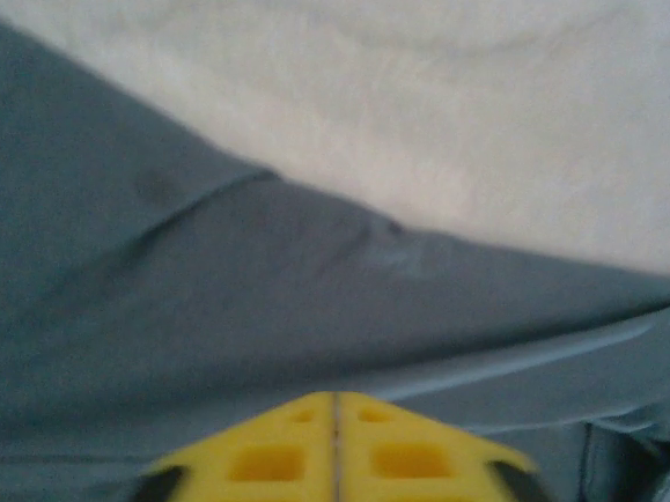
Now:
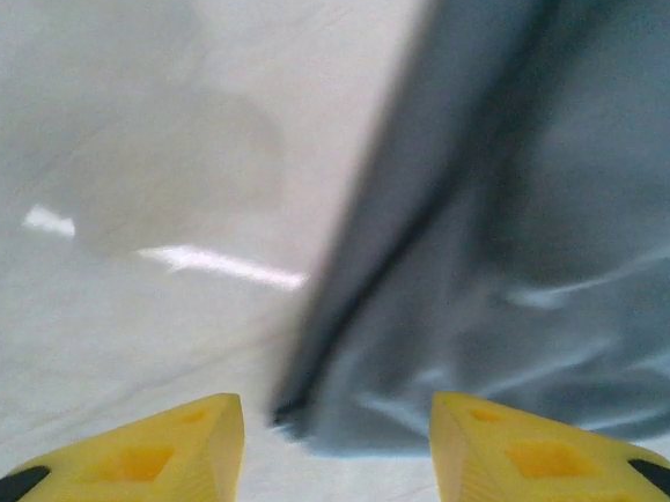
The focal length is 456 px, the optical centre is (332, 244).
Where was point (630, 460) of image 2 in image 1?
on the gripper
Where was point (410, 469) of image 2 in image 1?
out of view
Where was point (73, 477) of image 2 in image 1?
on the gripper
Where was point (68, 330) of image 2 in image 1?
out of view
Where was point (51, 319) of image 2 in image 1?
out of view
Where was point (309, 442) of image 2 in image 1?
out of view
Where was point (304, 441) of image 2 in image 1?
out of view
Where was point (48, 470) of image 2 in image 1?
on the gripper
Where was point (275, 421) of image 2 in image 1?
out of view
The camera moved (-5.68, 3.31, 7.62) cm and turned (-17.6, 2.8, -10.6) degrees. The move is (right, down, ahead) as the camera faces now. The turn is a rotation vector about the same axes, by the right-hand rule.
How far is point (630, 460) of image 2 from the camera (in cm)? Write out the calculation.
Same point in image 1: it moves with the camera, so can't triangulate
Estimated depth ≈ 6.3 cm
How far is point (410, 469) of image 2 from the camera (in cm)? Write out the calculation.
Same point in image 1: out of view, so can't triangulate
Estimated depth ≈ 20.5 cm
